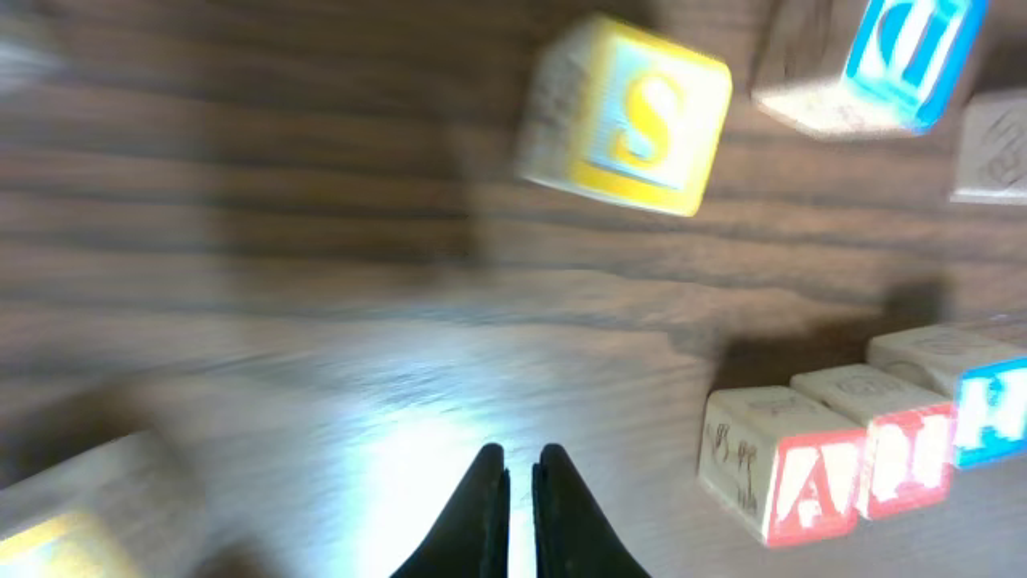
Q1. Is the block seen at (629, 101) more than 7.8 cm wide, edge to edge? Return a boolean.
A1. false

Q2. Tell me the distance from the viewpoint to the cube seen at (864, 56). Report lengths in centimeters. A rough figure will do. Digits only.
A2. 11

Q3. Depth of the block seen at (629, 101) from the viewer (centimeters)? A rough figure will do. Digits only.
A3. 10

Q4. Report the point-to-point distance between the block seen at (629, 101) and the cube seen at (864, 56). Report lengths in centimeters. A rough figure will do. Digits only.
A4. 6

